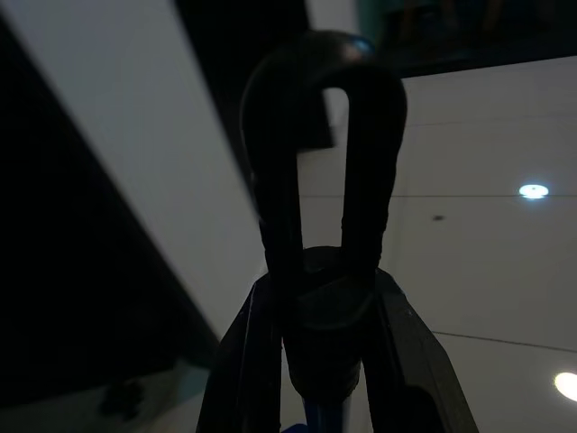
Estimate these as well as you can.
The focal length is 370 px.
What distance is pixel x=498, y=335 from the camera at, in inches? 30.3 inches
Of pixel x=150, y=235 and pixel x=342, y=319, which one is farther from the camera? pixel x=150, y=235
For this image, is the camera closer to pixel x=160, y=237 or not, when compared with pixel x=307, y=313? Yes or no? no
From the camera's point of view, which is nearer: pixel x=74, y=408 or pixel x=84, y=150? pixel x=84, y=150
